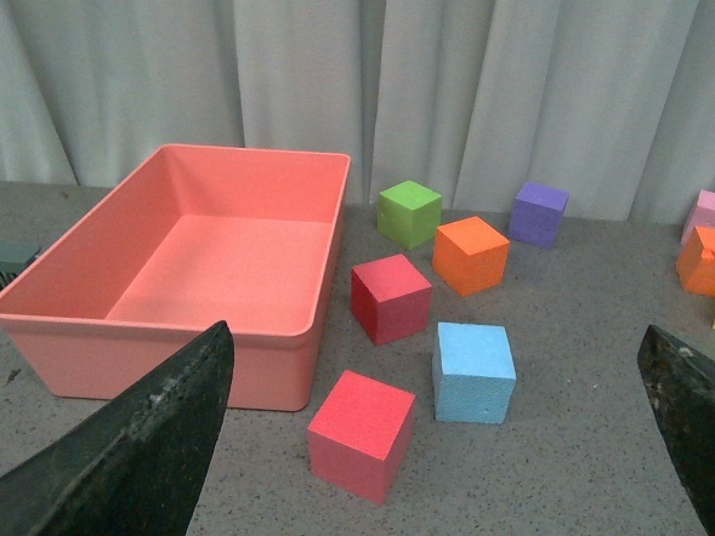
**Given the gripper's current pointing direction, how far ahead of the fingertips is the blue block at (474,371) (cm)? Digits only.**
20.7

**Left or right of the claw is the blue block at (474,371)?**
right

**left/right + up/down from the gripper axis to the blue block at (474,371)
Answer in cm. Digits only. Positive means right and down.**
6.0, 20.5

